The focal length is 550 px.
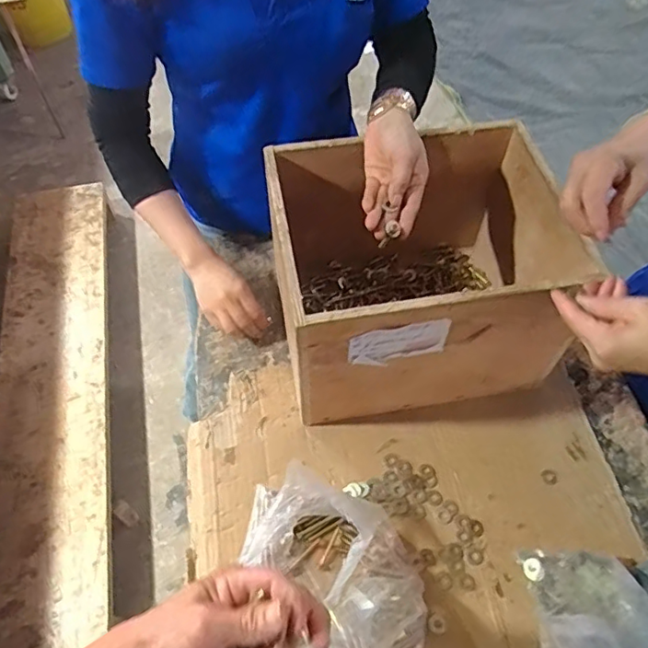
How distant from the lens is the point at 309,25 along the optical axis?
2.130 ft

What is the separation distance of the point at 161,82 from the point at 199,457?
495 mm

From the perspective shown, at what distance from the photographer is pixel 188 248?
76.6 centimetres

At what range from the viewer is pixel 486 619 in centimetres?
59.2

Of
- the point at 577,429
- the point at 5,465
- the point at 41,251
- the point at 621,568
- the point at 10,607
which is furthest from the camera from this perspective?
the point at 41,251

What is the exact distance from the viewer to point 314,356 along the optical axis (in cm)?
57.3

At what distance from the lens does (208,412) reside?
0.724 m

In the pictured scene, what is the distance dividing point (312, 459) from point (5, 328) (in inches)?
47.63

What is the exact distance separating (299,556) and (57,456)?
93.2 cm

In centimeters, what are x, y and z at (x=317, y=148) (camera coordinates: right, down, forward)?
(-0.8, -20.9, 66.1)

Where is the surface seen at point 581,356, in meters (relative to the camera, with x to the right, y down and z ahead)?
(0.358, 0.045, 0.770)

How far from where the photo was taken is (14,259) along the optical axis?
1.639m

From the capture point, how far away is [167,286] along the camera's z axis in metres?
1.750

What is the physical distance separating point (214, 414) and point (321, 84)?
1.475ft

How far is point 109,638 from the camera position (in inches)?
15.82

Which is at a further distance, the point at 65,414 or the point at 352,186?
the point at 65,414

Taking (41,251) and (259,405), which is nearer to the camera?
(259,405)

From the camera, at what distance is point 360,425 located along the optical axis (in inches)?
28.06

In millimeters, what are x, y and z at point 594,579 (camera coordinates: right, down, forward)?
(291, 275, 596)

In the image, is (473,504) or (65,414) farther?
(65,414)

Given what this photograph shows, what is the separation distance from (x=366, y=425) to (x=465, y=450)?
126mm

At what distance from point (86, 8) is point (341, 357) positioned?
0.484 meters

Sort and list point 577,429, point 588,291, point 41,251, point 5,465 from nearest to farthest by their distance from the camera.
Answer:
point 588,291 < point 577,429 < point 5,465 < point 41,251
